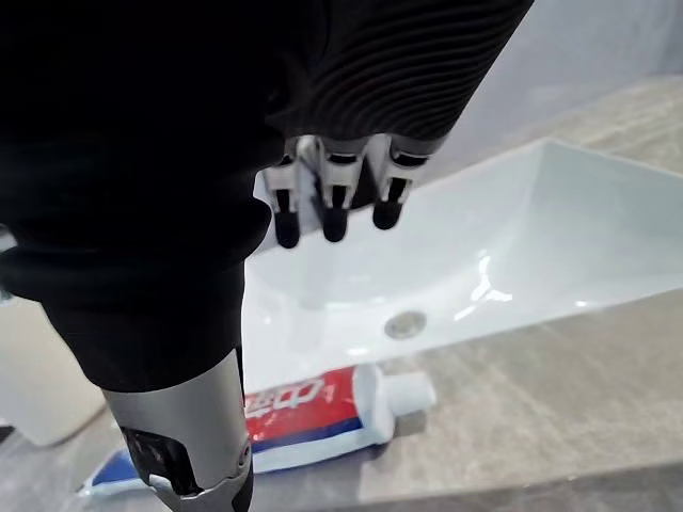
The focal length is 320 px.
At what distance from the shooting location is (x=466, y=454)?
0.16 metres

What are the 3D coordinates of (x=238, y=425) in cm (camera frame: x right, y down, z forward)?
(-2.6, 4.2, 8.7)

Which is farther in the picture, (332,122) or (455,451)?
(455,451)

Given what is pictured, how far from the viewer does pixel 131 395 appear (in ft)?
0.23

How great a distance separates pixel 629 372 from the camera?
15.9cm

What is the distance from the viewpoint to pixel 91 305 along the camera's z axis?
0.06 m

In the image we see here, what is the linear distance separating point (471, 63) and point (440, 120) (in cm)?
2.1

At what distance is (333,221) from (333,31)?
0.399ft

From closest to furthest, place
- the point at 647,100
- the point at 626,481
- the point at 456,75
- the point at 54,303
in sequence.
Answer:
the point at 54,303, the point at 456,75, the point at 626,481, the point at 647,100

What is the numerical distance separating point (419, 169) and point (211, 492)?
14.1 centimetres

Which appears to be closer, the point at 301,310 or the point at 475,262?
the point at 475,262

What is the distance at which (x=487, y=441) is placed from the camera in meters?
0.16

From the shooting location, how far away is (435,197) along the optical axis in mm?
436

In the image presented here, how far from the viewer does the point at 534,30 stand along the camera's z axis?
42.1 cm

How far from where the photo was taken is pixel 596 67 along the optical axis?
42.6 cm

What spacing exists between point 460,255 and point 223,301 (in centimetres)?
40.0

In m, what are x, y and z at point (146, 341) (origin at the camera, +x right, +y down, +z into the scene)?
(-0.038, 0.015, 0.065)

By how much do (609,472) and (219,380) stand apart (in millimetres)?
170

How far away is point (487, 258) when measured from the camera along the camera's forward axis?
15.45 inches

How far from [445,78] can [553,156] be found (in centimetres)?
36.7

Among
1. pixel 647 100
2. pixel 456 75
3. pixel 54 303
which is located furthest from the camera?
pixel 647 100

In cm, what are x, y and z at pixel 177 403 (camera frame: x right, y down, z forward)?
(-3.5, 3.0, 7.2)

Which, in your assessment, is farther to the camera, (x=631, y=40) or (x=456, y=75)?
(x=631, y=40)
